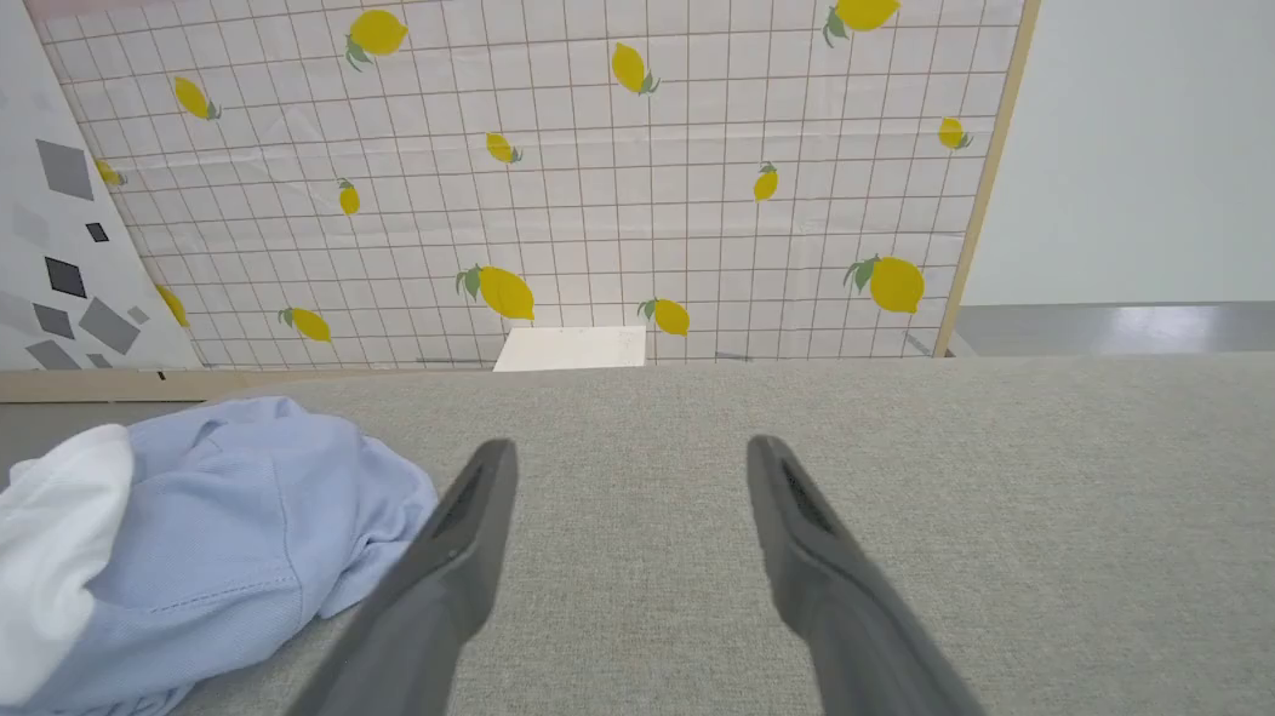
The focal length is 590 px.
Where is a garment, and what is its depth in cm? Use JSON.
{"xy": [269, 519], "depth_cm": 23.8}
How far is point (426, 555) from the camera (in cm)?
8.2
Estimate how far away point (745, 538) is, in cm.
27.8
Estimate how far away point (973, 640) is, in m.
0.227
